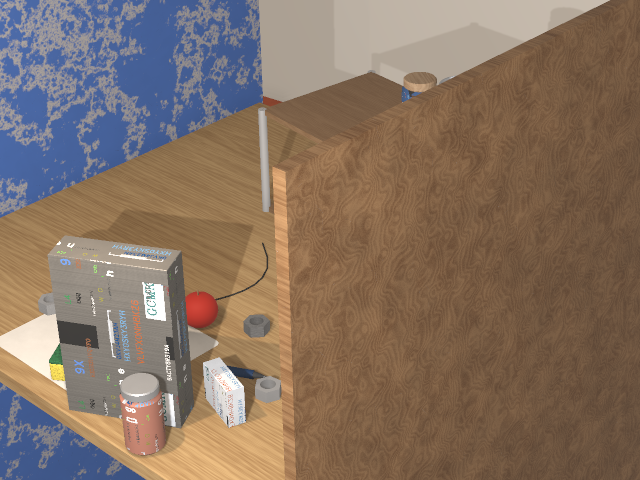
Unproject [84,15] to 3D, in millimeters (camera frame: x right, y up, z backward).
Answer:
(-457, 436, -2584)

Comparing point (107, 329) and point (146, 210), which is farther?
point (146, 210)

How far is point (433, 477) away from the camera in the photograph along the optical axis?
76.08 inches

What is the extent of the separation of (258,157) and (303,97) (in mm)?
299

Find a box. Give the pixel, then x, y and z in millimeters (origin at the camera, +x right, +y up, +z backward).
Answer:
(121, 323), at (-290, -122, -1946)

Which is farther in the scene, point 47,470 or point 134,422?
point 47,470

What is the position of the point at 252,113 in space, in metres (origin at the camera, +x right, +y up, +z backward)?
(-0.152, 0.284, -2.993)

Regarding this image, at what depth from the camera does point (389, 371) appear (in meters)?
1.75

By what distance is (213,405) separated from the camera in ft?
6.74

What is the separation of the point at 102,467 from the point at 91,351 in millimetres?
1144

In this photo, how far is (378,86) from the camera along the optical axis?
2.58 meters

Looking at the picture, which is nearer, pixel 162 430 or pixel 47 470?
pixel 162 430

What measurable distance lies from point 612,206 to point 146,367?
0.76 metres

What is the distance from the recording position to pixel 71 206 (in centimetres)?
263.1

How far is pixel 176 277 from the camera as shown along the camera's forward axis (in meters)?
1.92

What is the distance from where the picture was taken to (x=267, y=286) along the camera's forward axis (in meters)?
2.36

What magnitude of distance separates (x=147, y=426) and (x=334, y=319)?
45.2cm

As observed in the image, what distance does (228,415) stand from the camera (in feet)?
6.58
